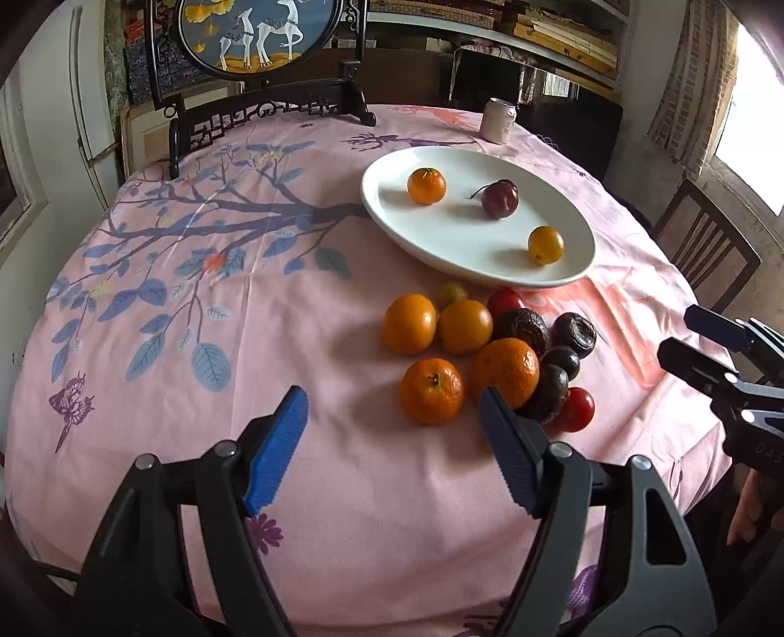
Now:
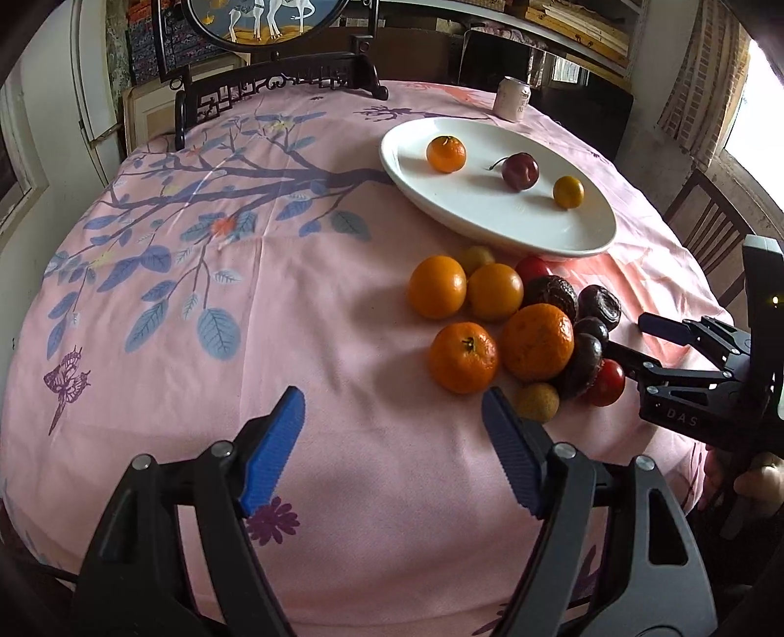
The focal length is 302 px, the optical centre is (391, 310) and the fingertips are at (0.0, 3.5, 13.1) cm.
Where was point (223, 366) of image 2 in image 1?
[215, 397]
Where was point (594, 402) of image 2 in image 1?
[564, 428]
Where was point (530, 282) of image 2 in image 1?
[501, 316]
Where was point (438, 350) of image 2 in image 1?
[408, 385]
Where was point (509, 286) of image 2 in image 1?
[477, 322]
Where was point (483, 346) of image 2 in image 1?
[448, 381]
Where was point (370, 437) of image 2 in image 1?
[347, 463]
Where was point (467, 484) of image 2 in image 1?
[433, 506]
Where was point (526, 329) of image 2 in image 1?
[492, 363]
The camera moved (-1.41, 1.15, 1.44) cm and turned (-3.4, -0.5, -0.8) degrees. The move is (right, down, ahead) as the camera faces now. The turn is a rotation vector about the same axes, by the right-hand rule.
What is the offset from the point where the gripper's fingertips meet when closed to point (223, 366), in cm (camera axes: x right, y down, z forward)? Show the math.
Match in image 1: (215, 397)
Lens distortion: too large to triangulate
Estimated depth ≈ 15.0 cm
Right of the camera ≈ -9.6 cm
Down from the camera ≈ 3.1 cm
From the fingertips = (right, down, depth) − fingertips = (-9.6, 3.1, 15.0) − (0.0, 3.5, 13.1) = (-9.6, -0.4, 1.9) cm
Would the fingertips close on that exact spot? no
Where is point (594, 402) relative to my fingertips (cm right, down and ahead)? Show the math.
Match in image 1: (564, 428)
Lens distortion: too large to triangulate
Estimated depth ≈ 14.6 cm
Right of the camera ≈ 12.3 cm
Down from the camera ≈ 5.5 cm
From the fingertips = (right, down, depth) − fingertips = (12.3, 5.5, 14.6) − (0.0, 3.5, 13.1) = (12.3, 2.0, 1.5) cm
Would the fingertips close on that exact spot? no
